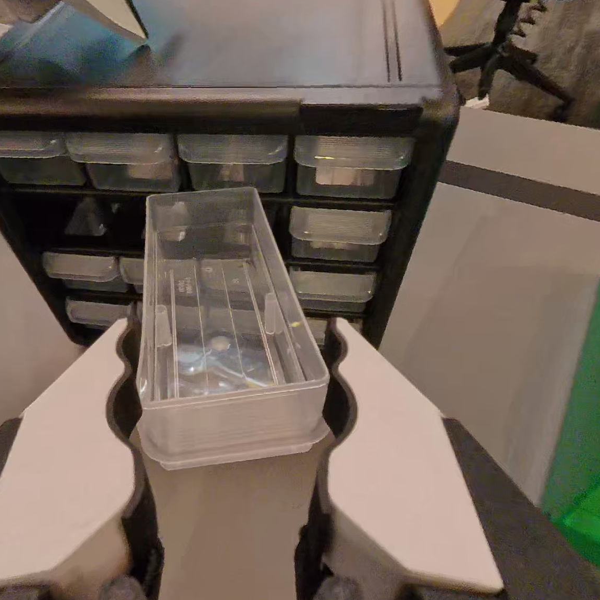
1. Report the depth value at the black cabinet at (275, 42). I need it in cm. Round it.
about 24 centimeters
2. How far back from the lens is the point at (221, 469)? I need it in cm. Round it.
about 29 centimeters
3. How far away from the viewer does the point at (27, 82) sit? I need it in cm. Round it.
about 22 centimeters
